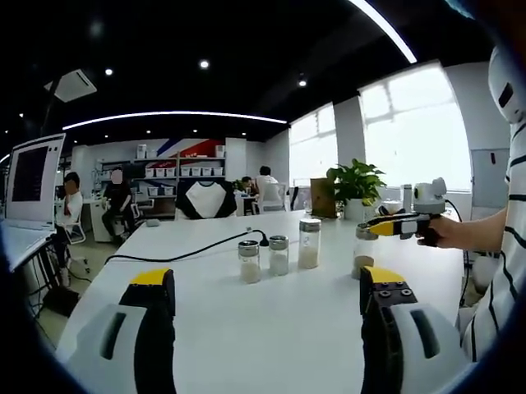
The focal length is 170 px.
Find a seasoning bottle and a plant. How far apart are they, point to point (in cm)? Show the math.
Seasoning bottle: at (309, 226), depth ~ 39.6 cm
Plant: at (358, 180), depth ~ 88.6 cm
Gap across the image ~ 44.5 cm
Depth gap = 88.6 - 39.6 = 49.0 cm
Straight-line distance = sqrt(gap across the image**2 + depth gap**2) = sqrt(44.5**2 + 49.0**2) = 66.2 cm
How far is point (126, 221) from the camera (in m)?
2.213
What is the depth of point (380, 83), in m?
1.914
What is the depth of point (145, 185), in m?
4.149
